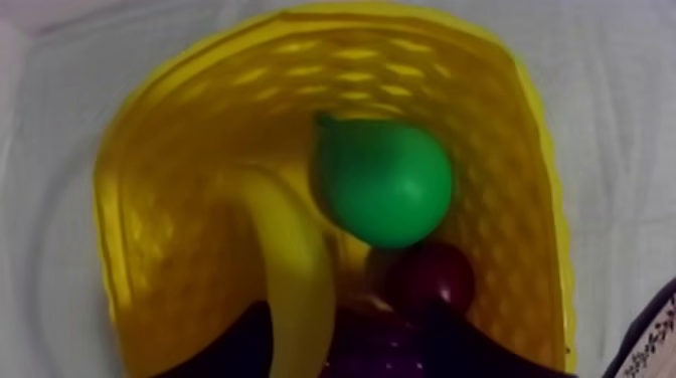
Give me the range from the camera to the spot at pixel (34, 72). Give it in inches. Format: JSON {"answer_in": 11.0}
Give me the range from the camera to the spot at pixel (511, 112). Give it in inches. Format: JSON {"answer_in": 6.3}
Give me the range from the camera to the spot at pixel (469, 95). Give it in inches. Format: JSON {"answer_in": 6.9}
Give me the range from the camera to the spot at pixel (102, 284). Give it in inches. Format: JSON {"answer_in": 10.2}
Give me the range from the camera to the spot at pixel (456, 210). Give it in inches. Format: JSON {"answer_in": 8.4}
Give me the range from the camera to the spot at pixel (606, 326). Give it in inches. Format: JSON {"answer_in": 9.2}
